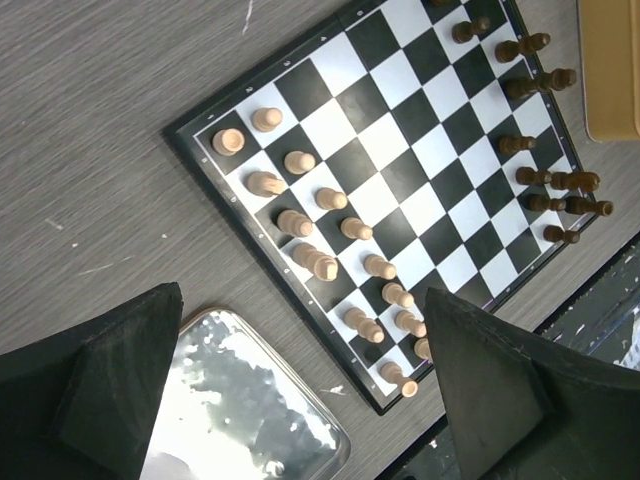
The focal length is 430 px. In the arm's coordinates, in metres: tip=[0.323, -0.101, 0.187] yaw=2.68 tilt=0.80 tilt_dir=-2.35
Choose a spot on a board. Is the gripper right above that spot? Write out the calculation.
Board: at (387, 92)
Where the gripper would land: (230, 238)
Offset right in the image ≈ 0.114 m
Offset up in the image ≈ 0.106 m
Image right, in the arm's axes = (cos(yaw), sin(yaw)) = (cos(2.68), sin(2.68)) = (-0.895, 0.445)
Image up, in the arm's axes = (-sin(yaw), cos(yaw)) = (-0.445, -0.895)
Move = offset right × image right + offset up × image up = 0.114 × (-0.895, 0.445) + 0.106 × (-0.445, -0.895) = (-0.149, -0.044) m
New position = tip + move = (0.323, -0.101) + (-0.149, -0.044) = (0.174, -0.145) m
Distance to move = √((-0.149)² + (-0.044)²) = 0.155 m
Lined up (within 0.02 m)? 0.155 ≥ 0.02, so no
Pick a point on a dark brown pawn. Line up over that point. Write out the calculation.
Dark brown pawn: at (466, 29)
Where the gripper would land: (230, 238)
Offset right in the image ≈ 0.174 m
Offset up in the image ≈ 0.155 m
Image right, in the arm's axes = (cos(yaw), sin(yaw)) = (cos(2.68), sin(2.68)) = (-0.895, 0.445)
Image up, in the arm's axes = (-sin(yaw), cos(yaw)) = (-0.445, -0.895)
Move = offset right × image right + offset up × image up = 0.174 × (-0.895, 0.445) + 0.155 × (-0.445, -0.895) = (-0.225, -0.061) m
New position = tip + move = (0.323, -0.101) + (-0.225, -0.061) = (0.098, -0.162) m
Distance to move = √((-0.225)² + (-0.061)²) = 0.233 m
Lined up already (within 0.02 m)? 0.233 ≥ 0.02, so no
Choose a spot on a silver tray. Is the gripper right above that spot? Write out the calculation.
Silver tray: at (248, 427)
Where the gripper would land: (230, 238)
Offset right in the image ≈ 0.011 m
Offset up in the image ≈ -0.150 m
Image right, in the arm's axes = (cos(yaw), sin(yaw)) = (cos(2.68), sin(2.68)) = (-0.895, 0.445)
Image up, in the arm's axes = (-sin(yaw), cos(yaw)) = (-0.445, -0.895)
Move = offset right × image right + offset up × image up = 0.011 × (-0.895, 0.445) + (-0.150) × (-0.445, -0.895) = (0.057, 0.139) m
New position = tip + move = (0.323, -0.101) + (0.057, 0.139) = (0.380, 0.038) m
Distance to move = √(0.057² + 0.139²) = 0.150 m
Lined up (within 0.02 m)? 0.150 ≥ 0.02, so no
